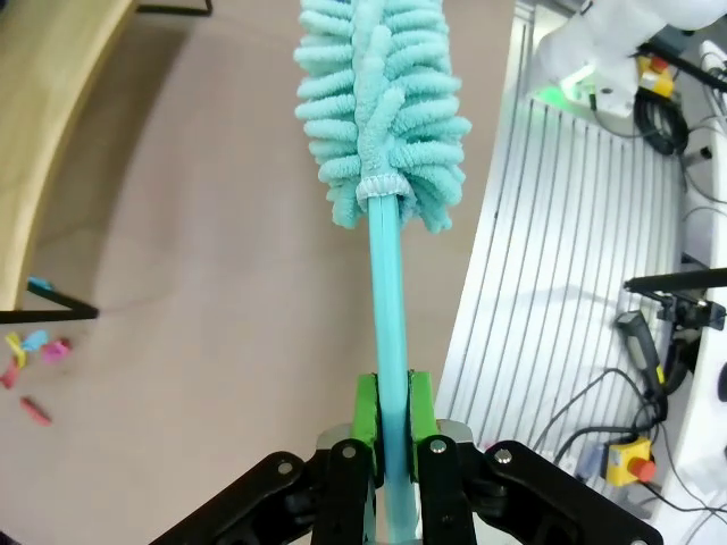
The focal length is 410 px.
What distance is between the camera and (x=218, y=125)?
42.9 cm

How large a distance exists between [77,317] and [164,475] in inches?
8.01

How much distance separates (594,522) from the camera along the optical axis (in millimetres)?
70

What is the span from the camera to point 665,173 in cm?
67.9

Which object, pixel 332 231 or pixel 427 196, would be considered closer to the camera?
pixel 427 196

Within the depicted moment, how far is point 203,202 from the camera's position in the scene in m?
0.423

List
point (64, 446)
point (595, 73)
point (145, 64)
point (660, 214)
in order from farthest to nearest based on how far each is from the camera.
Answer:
point (660, 214)
point (595, 73)
point (145, 64)
point (64, 446)

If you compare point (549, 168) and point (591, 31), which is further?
point (549, 168)

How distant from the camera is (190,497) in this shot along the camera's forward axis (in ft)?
1.316

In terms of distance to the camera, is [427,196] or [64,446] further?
[64,446]

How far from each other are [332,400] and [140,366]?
219 millimetres

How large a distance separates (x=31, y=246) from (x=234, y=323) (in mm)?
225

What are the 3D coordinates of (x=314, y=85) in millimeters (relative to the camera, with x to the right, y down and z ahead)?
(-19, -68, 133)

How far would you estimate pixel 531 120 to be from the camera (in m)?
0.640

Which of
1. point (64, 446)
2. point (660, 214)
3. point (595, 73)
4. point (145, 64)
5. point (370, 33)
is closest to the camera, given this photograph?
point (370, 33)

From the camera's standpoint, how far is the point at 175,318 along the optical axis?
41.2 cm

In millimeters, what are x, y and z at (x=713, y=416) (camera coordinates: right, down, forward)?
(643, 255, 545)

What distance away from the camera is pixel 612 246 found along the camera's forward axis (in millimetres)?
647

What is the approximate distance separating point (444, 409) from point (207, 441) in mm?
343

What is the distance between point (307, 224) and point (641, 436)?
0.699 m

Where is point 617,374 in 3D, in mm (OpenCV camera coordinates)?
(441, 168, 631)

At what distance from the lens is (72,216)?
0.399m

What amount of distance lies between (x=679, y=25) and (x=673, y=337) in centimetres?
57.1
